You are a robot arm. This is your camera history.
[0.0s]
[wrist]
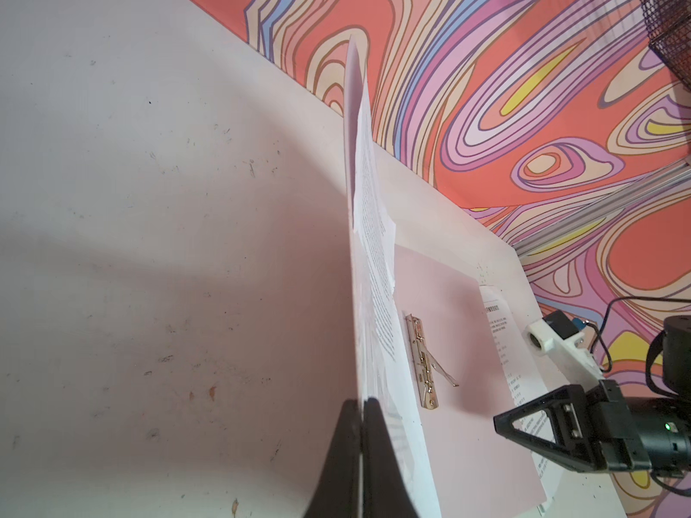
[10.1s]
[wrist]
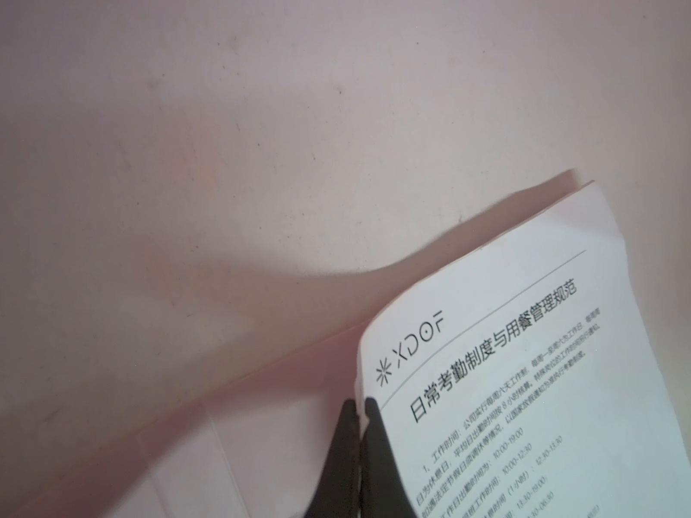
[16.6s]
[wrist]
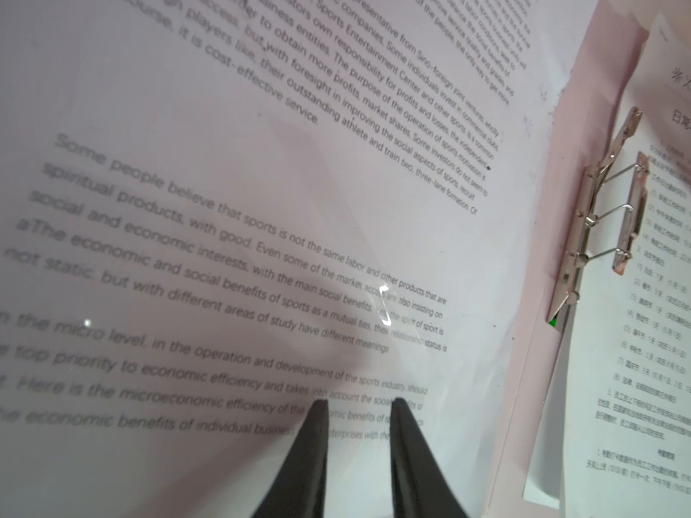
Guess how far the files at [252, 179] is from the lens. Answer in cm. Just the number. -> 9.9
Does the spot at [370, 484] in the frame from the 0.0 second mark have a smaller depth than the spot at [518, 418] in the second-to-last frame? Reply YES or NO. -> YES
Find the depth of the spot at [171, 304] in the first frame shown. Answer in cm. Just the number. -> 20.0
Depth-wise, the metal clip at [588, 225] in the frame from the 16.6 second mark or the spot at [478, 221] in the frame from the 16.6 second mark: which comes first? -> spot at [478, 221] in the frame from the 16.6 second mark
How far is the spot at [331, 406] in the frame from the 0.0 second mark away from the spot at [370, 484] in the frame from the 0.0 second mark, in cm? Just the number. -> 19.5
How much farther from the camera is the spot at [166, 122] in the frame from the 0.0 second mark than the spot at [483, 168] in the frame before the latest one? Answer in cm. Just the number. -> 11.1
